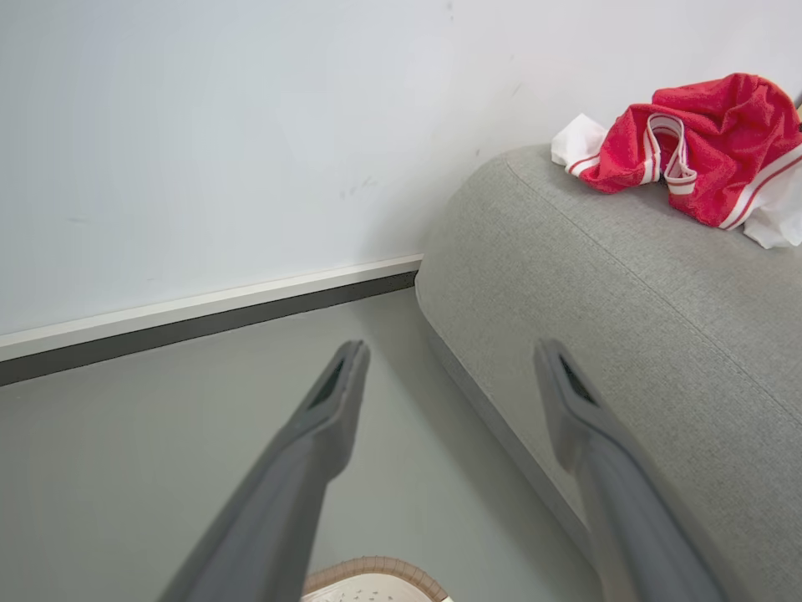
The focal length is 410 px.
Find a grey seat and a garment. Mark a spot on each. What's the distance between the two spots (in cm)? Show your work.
Grey seat: at (777, 360), depth ≈ 30.6 cm
Garment: at (713, 139), depth ≈ 39.1 cm
Gap across the image ≈ 20.8 cm
Depth gap = 39.1 - 30.6 = 8.5 cm
Distance = sqrt(gap across the image^2 + depth gap^2) = sqrt(20.8^2 + 8.5^2) = 22.5 cm
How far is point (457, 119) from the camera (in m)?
0.547
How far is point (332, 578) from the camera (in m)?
0.290
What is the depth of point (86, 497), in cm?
39.4
